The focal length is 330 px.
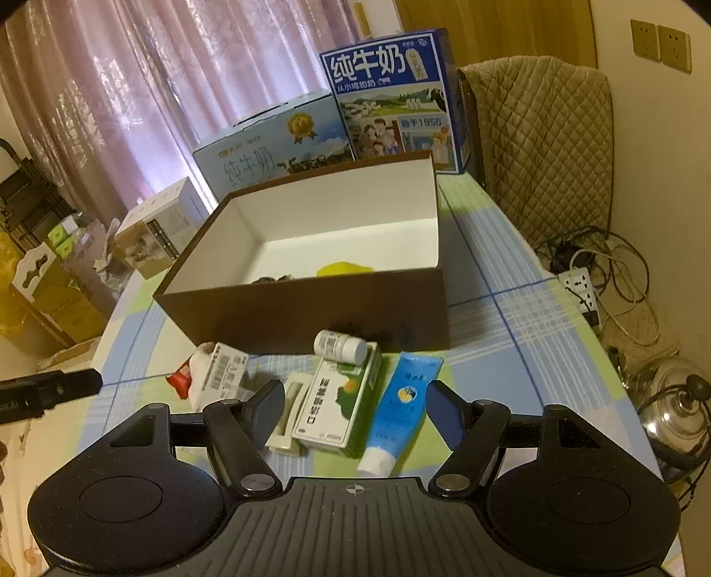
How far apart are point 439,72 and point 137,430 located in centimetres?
57.6

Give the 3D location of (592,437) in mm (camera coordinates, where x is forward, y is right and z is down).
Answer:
(63, 60, 33)

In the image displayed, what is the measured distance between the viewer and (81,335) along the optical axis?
1056 mm

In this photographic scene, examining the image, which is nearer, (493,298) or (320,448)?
(320,448)

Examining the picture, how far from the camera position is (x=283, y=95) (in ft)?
4.058

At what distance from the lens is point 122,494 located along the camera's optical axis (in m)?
0.044

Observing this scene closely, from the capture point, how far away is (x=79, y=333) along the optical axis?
41.21 inches

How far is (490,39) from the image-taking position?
0.476 metres

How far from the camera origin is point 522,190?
66.0cm

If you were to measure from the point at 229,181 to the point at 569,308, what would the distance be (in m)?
0.577

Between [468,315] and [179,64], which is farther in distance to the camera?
[179,64]

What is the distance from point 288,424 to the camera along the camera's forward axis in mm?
297

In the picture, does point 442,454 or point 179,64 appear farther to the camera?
point 179,64

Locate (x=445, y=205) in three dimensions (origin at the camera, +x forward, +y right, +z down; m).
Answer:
(0.506, 0.147, -0.165)

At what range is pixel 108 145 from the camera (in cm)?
119.0

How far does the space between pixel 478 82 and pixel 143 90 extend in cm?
144.5

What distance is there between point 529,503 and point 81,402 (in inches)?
26.67

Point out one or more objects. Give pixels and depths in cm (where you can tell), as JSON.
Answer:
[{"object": "brown open box", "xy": [311, 306], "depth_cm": 31.4}, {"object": "blue tube", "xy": [397, 404], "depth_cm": 29.9}, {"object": "yellow packet", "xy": [344, 268]}, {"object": "white pill bottle", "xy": [340, 346], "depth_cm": 30.9}, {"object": "kettle", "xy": [675, 412]}, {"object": "green-white carton", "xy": [340, 399], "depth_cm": 29.8}]
